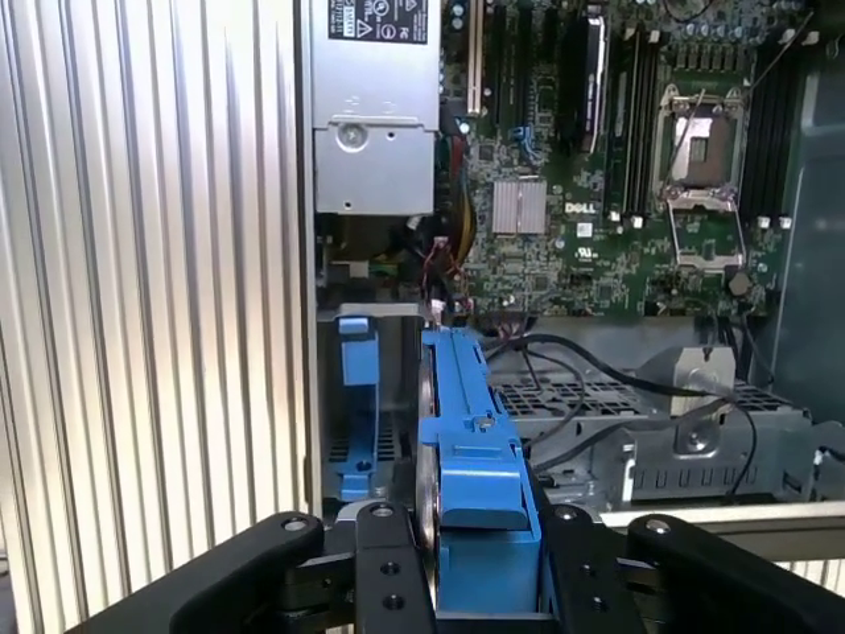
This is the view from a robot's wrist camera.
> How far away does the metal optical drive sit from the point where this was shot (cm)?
about 26.4 centimeters
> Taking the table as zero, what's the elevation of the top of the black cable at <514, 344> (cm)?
about 10.9 centimeters
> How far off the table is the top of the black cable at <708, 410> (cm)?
about 12.6 centimeters
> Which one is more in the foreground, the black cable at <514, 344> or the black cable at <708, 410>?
the black cable at <708, 410>
